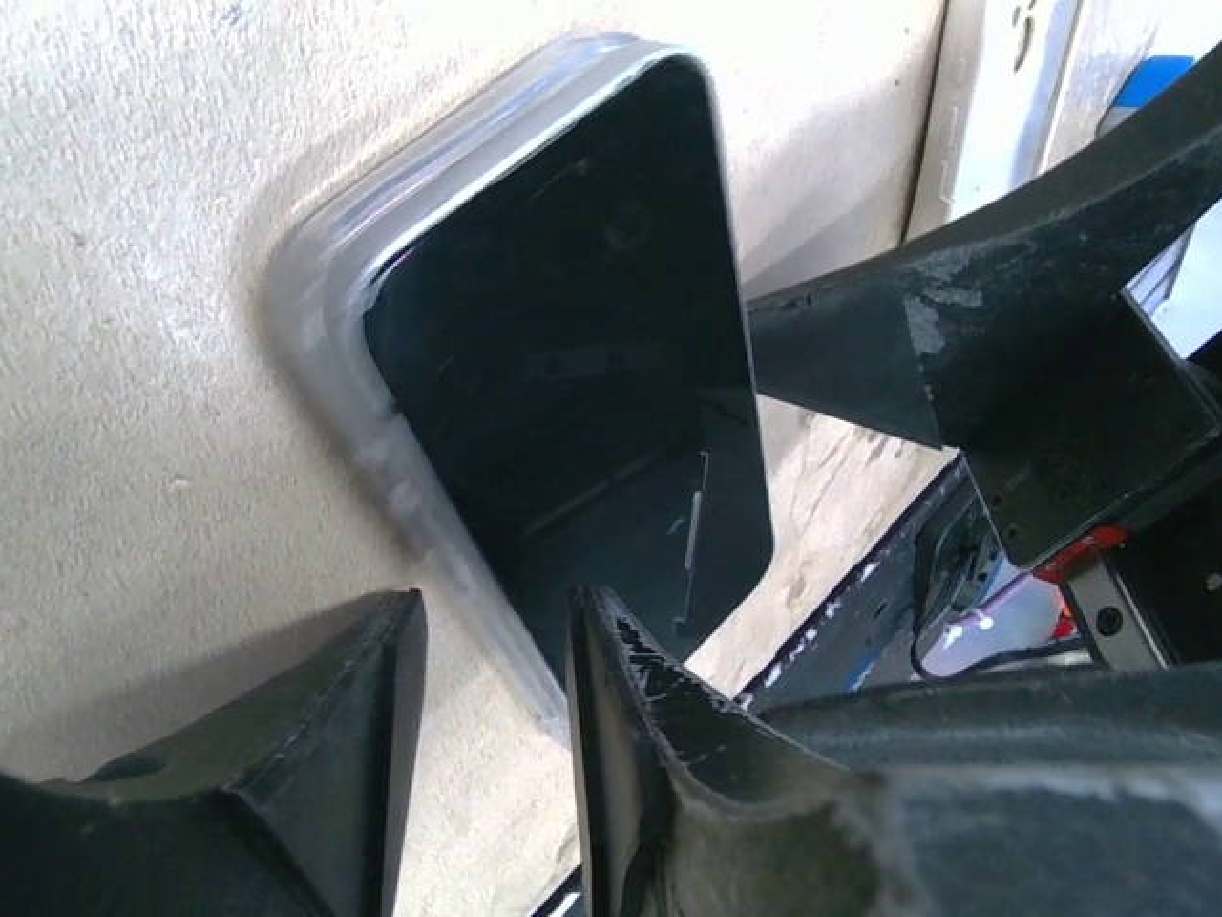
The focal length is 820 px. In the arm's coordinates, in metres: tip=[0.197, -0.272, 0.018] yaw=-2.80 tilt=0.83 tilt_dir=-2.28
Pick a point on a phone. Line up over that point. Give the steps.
Phone: at (503, 297)
Going straight down, the gripper lands at: (498, 605)
Error right in the image: about -0.003 m
Error up in the image: about 0.057 m
Image right, in the arm's axes = (cos(yaw), sin(yaw)) = (cos(-2.80), sin(-2.80)) = (-0.942, -0.335)
Image up, in the arm's axes = (-sin(yaw), cos(yaw)) = (0.335, -0.942)
Move = error right * image right + error up * image up = -0.003 * (-0.942, -0.335) + 0.057 * (0.335, -0.942) = (0.022, -0.053) m
New position = tip + move = (0.197, -0.272) + (0.022, -0.053) = (0.219, -0.325) m
Length of the move = sqrt(0.022^2 + (-0.053)^2) = 0.057 m
Lined up to begin with (within 0.02 m)? 0.057 >= 0.02, so no
